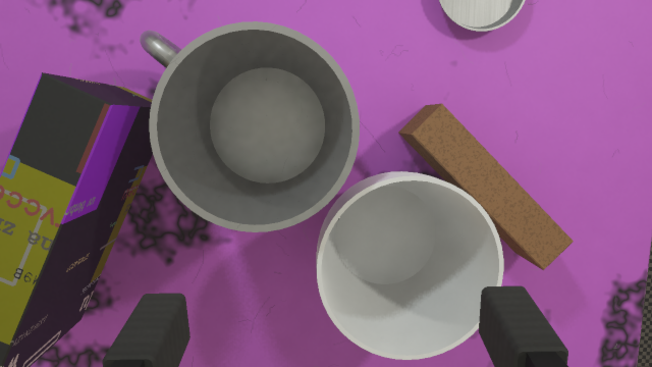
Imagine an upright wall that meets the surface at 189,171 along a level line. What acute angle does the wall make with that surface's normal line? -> 85°.
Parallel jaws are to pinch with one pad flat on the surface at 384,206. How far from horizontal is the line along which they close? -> 90°.
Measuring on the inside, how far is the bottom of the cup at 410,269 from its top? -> 3 inches.
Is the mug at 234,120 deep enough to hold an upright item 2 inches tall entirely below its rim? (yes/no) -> Yes.
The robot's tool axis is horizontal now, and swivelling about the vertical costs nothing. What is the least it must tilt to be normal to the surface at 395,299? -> 16°.
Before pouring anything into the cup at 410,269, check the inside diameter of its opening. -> 4 inches.
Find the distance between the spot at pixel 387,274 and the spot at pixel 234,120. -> 6 inches.
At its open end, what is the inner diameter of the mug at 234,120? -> 4 inches.
